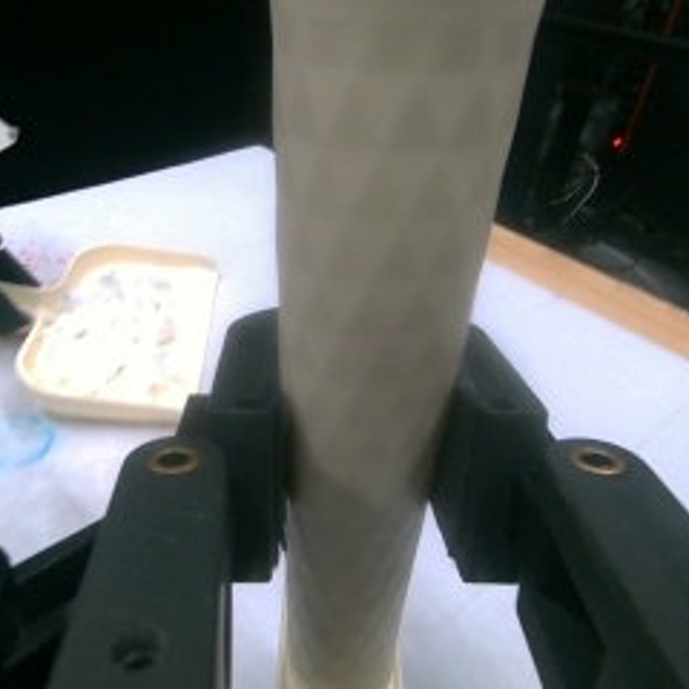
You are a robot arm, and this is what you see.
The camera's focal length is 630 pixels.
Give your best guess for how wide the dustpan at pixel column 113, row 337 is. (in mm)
113 millimetres
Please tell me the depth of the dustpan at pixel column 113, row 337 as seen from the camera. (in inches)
16.4 inches
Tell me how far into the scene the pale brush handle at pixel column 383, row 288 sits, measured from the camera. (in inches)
2.7 inches
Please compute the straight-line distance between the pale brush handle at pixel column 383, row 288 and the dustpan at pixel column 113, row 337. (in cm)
37.5 centimetres
